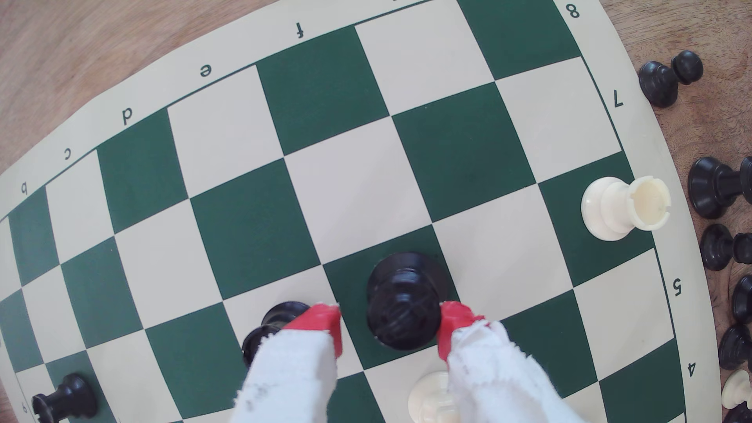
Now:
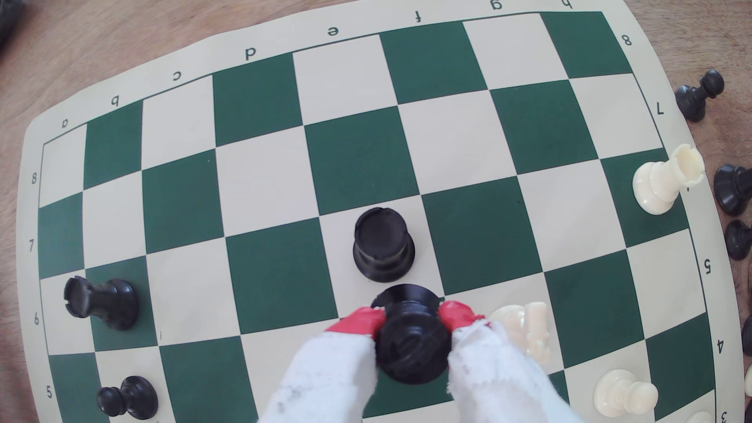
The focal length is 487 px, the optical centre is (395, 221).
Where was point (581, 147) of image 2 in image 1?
[514, 171]
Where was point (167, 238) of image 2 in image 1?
[99, 331]
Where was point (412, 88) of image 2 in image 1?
[299, 131]
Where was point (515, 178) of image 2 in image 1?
[430, 227]
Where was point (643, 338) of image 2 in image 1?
[596, 381]
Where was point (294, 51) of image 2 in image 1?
[168, 104]
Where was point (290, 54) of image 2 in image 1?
[165, 110]
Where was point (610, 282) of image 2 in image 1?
[556, 329]
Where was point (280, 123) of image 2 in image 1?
[167, 199]
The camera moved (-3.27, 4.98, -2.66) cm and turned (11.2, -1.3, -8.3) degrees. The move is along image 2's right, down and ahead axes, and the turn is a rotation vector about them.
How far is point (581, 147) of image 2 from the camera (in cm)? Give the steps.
Match in image 1: (514, 171)
Lens distortion: too large to triangulate
Estimated depth ≈ 18.1 cm
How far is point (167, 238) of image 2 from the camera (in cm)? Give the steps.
Match in image 1: (99, 331)
Lens distortion: too large to triangulate
Estimated depth ≈ 17.3 cm
